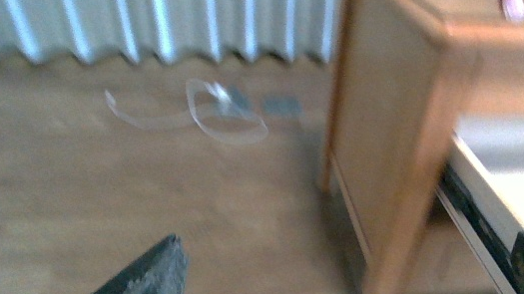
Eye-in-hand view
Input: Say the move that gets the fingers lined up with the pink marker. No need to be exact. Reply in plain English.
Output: Jog 17 cm right and 2 cm up.
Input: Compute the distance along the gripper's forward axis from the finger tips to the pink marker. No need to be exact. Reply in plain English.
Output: Still 29 cm.
